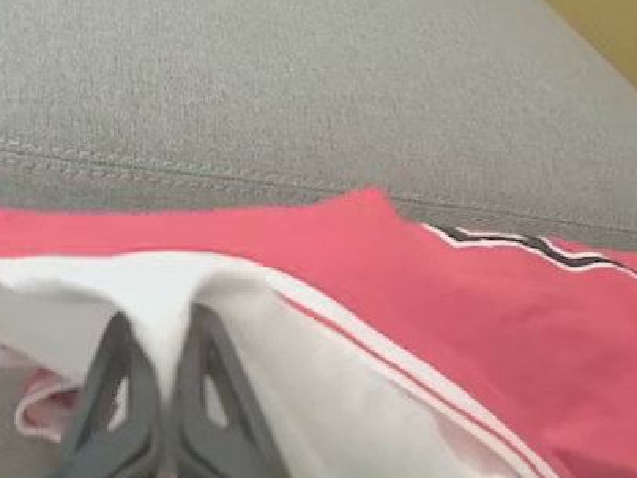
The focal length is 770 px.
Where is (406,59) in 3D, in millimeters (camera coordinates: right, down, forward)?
(49, -104, 469)

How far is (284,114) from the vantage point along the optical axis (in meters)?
0.40

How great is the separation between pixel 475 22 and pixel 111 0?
0.26m

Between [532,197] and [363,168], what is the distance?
0.10 metres

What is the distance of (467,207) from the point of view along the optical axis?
41.9 centimetres

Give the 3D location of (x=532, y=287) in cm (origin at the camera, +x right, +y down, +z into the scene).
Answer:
(5.4, 1.3, 21.3)

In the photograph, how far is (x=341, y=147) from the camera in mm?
401

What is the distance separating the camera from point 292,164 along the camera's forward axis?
0.38 m

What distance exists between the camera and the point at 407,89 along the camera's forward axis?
0.45 metres

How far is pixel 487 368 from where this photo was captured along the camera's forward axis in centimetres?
19.6

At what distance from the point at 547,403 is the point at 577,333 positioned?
0.02 m

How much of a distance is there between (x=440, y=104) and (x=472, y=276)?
26.2cm

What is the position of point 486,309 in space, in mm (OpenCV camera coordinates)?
(40, 17, 199)

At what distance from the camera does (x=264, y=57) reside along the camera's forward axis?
417 millimetres

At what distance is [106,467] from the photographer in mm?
73

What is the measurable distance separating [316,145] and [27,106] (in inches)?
5.61

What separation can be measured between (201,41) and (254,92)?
0.04 m

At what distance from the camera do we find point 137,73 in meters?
0.37
